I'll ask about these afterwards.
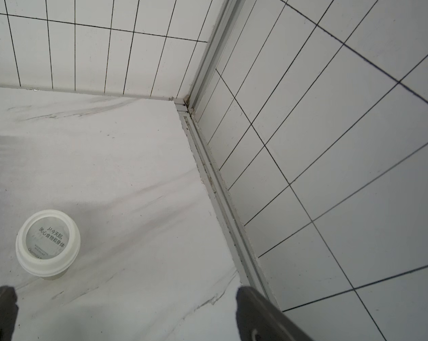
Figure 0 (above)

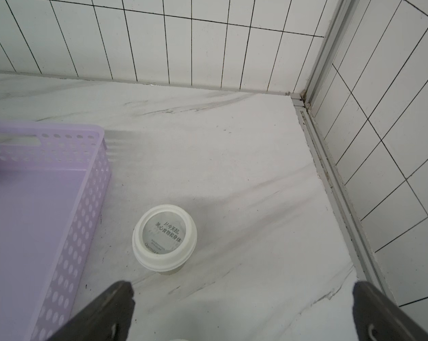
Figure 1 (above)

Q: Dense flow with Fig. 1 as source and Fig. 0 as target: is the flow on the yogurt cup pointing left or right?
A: left
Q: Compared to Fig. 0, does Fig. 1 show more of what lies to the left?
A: yes
